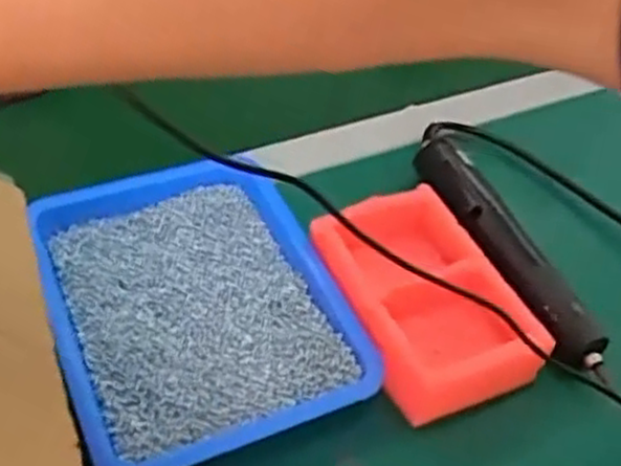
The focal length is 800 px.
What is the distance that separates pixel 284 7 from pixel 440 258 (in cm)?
33.7

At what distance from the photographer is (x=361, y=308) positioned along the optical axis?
1.641 ft

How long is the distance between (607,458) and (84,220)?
1.214 ft

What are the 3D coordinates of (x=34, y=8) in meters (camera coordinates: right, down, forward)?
(-0.075, -0.061, 0.214)

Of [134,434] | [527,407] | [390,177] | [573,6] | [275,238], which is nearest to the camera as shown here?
[573,6]

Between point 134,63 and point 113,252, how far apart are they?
32.8 cm

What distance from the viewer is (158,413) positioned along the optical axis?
0.451 meters

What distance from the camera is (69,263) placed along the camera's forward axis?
52.8cm

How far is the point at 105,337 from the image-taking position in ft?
1.584

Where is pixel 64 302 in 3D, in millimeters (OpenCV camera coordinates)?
(-156, 44, 503)

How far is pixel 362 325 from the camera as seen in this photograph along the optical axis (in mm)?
495

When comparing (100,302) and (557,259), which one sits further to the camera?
(557,259)

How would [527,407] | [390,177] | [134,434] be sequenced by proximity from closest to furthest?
[134,434]
[527,407]
[390,177]

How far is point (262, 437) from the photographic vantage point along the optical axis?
0.440 metres

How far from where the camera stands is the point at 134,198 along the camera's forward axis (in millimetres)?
564

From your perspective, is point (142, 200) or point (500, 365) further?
point (142, 200)

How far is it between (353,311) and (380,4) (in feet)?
0.989

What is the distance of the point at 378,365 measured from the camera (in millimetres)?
477

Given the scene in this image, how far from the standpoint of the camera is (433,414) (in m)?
0.477

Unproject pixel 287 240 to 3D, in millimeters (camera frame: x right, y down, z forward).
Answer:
(-16, 5, 545)

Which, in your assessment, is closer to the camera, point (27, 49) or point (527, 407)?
point (27, 49)

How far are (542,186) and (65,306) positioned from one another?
1.275 feet

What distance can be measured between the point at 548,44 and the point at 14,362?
0.247 m
